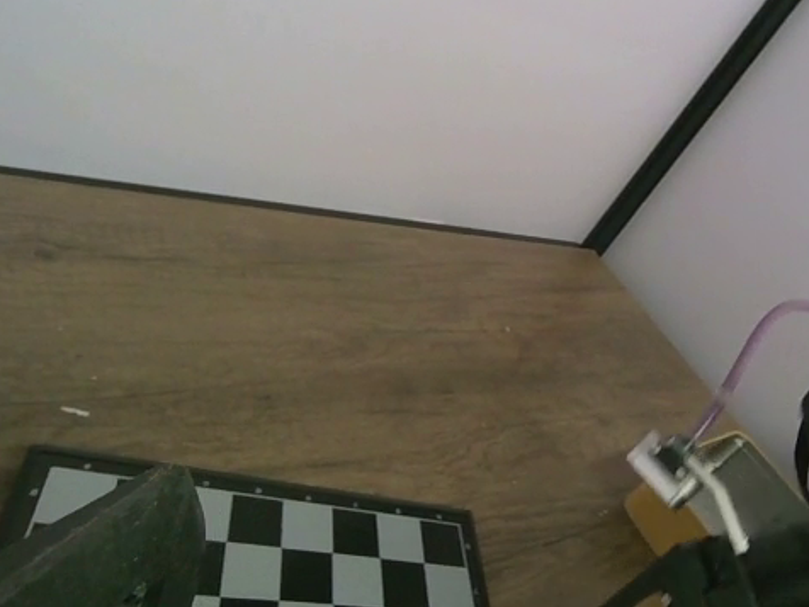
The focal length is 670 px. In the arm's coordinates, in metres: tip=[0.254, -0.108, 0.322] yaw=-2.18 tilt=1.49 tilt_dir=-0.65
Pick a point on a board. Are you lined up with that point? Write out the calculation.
Board: pixel (315, 575)
Going straight down, the gripper lands: below the picture
Gap right in the picture ≈ 0.040 m
Gap up in the picture ≈ 0.178 m
Picture right, in the arm's axes = (cos(yaw), sin(yaw)) = (cos(-2.18), sin(-2.18)) = (-0.572, -0.820)
Picture up, in the arm's axes = (-sin(yaw), cos(yaw)) = (0.820, -0.572)
Move = gap right * picture right + gap up * picture up = 0.040 * (-0.572, -0.820) + 0.178 * (0.820, -0.572) = (0.123, -0.135) m
Goal = tip + move = (0.254, -0.108) + (0.123, -0.135) = (0.377, -0.243) m
Length of the move = sqrt(0.123^2 + (-0.135)^2) = 0.183 m
Lined up (within 0.02 m)? 0.183 >= 0.02, so no
